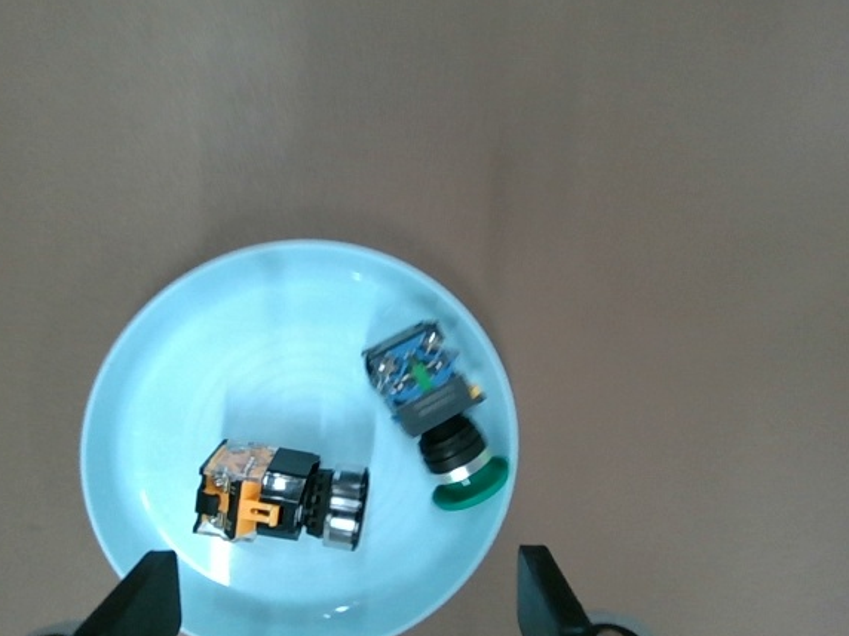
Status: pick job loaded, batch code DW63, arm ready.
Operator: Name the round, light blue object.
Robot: A plate
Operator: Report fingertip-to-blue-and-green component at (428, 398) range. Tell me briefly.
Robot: My estimate: 8.8 centimetres.
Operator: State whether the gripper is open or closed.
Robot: The gripper is open.
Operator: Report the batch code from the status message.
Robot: DW63
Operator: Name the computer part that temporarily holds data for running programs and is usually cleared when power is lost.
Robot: RAM
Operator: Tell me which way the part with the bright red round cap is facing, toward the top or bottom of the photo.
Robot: The cap is green, not red, and faces the bottom.
